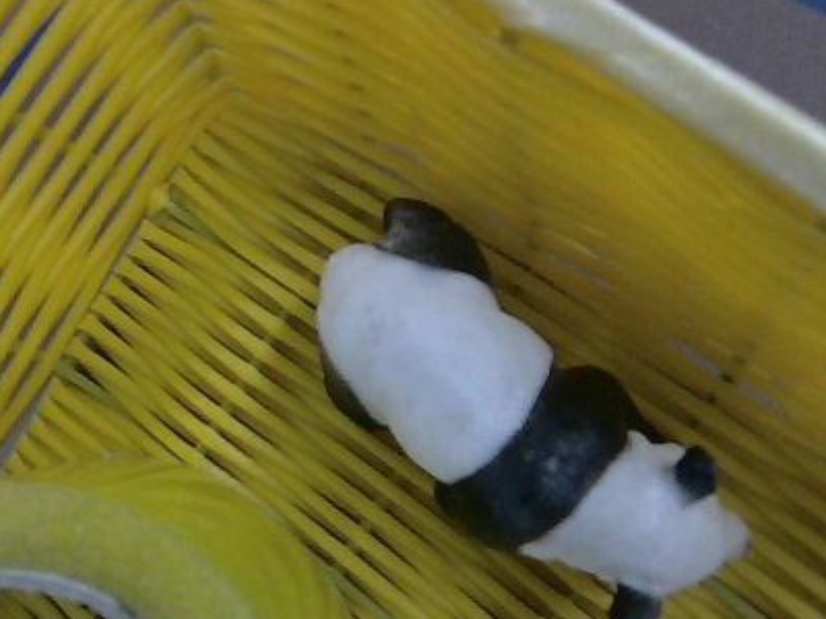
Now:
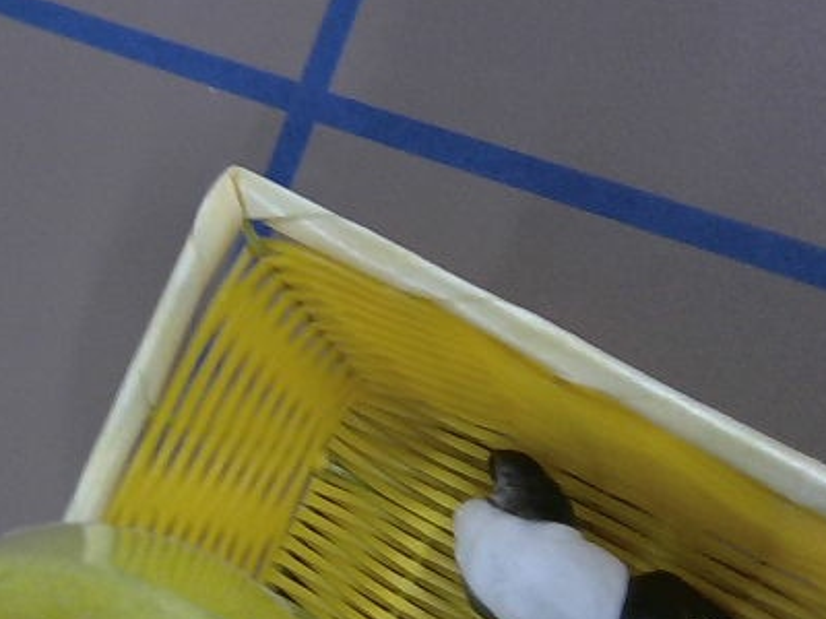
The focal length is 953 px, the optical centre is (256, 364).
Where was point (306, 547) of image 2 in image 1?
[124, 314]
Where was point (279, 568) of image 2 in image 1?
[84, 337]
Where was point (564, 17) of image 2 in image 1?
out of view
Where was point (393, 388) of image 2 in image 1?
[267, 102]
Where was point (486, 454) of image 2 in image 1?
[379, 208]
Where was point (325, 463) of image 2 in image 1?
[164, 202]
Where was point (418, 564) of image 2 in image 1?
[267, 346]
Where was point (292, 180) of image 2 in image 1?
out of view
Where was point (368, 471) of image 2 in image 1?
[220, 218]
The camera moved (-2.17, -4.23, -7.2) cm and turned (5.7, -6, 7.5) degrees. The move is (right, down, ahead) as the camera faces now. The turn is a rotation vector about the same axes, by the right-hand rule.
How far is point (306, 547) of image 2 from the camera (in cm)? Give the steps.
Match in image 1: (124, 314)
Lens distortion: small
With the camera's turn undone = (124, 314) rotated by (-5.7, 6, -7.5) degrees = (225, 420)
Disparity in y = 420 − 547 = -127 px
Pixels from centre = 420 − 364 = 56 px
Depth = (focal length × move down − pixels from centre × move ahead) / disparity = (953 × (-4.23) − 56 × (-7.2)) / (-127) = (-4031.19 − (-403.2)) / (-127) = -3627.99 / (-127) = 28.6 cm
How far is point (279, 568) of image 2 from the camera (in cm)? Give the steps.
Match in image 1: (84, 337)
Lens distortion: small
With the camera's turn undone = (84, 337) rotated by (-5.7, 6, -7.5) degrees = (189, 447)
Disparity in y = 447 − 568 = -121 px
Pixels from centre = 447 − 364 = 83 px
Depth = (focal length × move down − pixels from centre × move ahead) / disparity = (953 × (-4.23) − 83 × (-7.2)) / (-121) = (-4031.19 − (-597.6)) / (-121) = -3433.59 / (-121) = 28.4 cm
